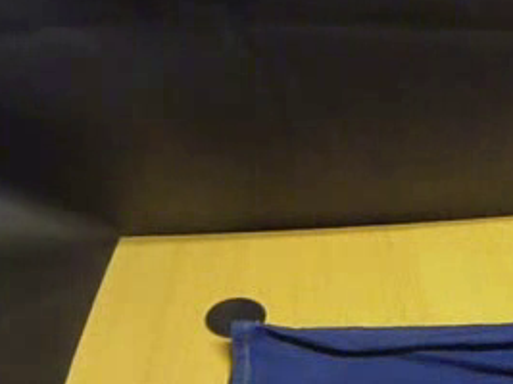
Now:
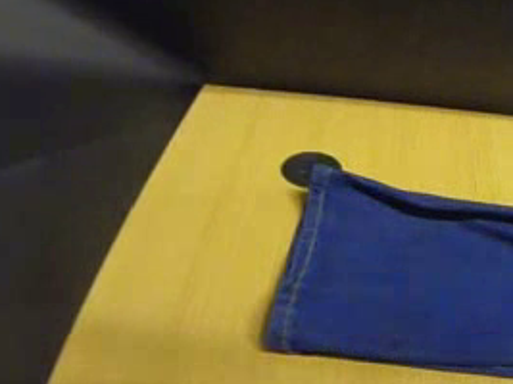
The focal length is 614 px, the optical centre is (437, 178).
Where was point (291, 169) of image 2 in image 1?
[214, 321]
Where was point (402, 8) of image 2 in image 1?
[290, 138]
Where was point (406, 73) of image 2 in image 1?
[312, 198]
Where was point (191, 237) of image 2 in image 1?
out of view
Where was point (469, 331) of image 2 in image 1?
out of view
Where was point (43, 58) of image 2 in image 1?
out of view
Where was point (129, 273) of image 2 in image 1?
out of view
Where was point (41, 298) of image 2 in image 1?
out of view
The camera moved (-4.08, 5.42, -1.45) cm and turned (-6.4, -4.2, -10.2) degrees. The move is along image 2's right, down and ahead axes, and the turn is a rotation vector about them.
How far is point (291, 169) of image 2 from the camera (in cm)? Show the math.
In image 1: (214, 321)
Lens distortion: too large to triangulate
Depth by eye: about 51.1 cm
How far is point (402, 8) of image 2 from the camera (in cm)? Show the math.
In image 1: (290, 138)
Lens distortion: too large to triangulate
Depth by eye: about 50.0 cm
